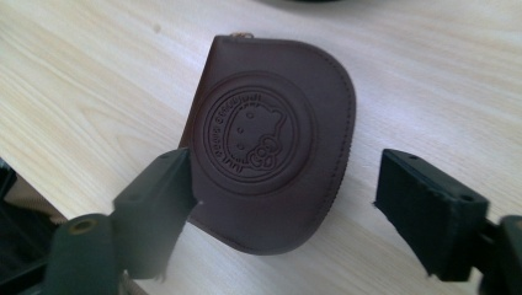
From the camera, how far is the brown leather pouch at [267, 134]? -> 13.2 cm
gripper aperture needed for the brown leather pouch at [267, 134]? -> 8.4 cm
